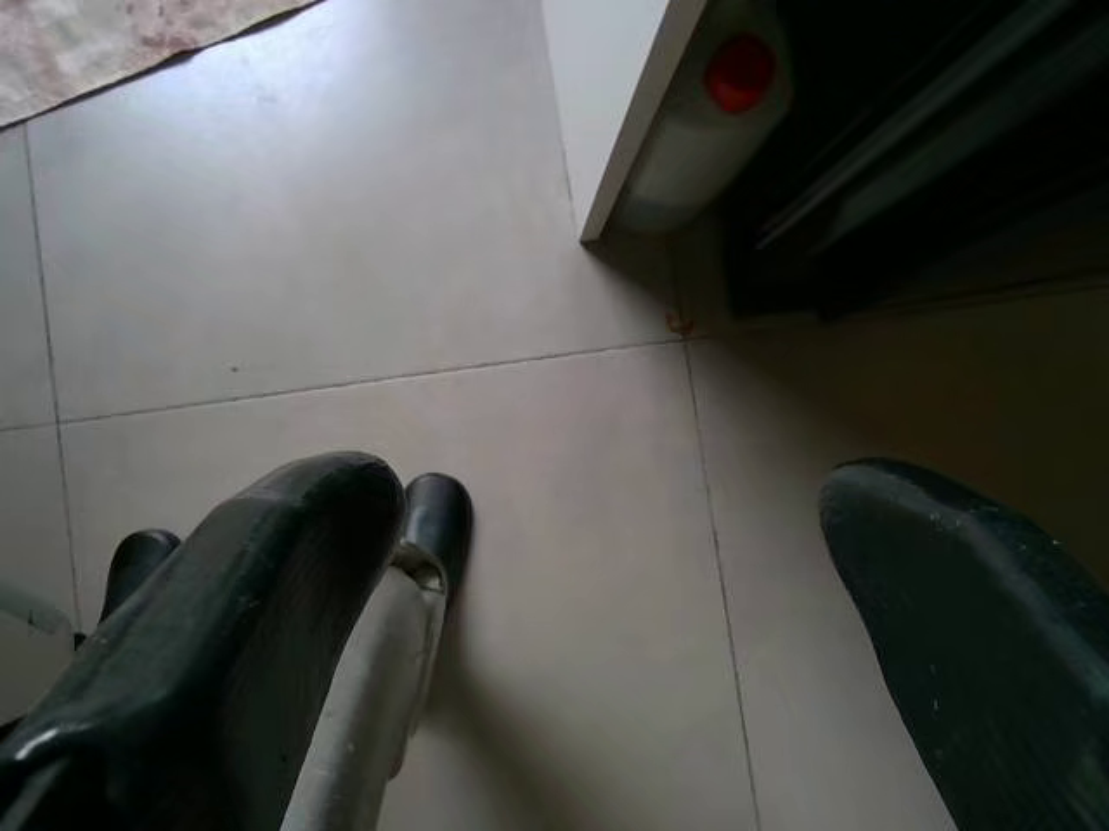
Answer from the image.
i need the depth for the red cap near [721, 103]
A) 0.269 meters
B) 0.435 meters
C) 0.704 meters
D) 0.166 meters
B) 0.435 meters
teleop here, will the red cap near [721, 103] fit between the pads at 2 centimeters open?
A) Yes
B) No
B) No
